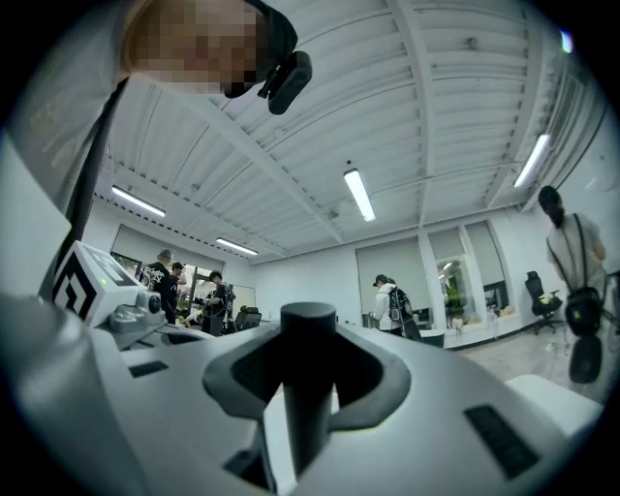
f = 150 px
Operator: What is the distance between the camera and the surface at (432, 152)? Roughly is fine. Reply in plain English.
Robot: The z-distance from the camera to the surface at (432, 152) is 1.3 meters.
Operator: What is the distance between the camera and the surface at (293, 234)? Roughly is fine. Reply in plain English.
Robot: The z-distance from the camera to the surface at (293, 234) is 3.6 meters.
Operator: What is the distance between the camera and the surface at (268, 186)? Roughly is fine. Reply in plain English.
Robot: The z-distance from the camera to the surface at (268, 186) is 2.1 meters.
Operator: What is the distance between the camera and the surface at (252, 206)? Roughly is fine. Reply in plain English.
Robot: The z-distance from the camera to the surface at (252, 206) is 2.5 meters.
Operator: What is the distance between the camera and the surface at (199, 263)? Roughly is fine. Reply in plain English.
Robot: The z-distance from the camera to the surface at (199, 263) is 3.9 meters.
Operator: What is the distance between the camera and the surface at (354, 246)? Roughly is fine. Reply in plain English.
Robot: The z-distance from the camera to the surface at (354, 246) is 3.6 meters.
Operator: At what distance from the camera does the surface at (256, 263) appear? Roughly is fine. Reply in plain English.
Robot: The distance between the lens and the surface at (256, 263) is 5.1 meters.
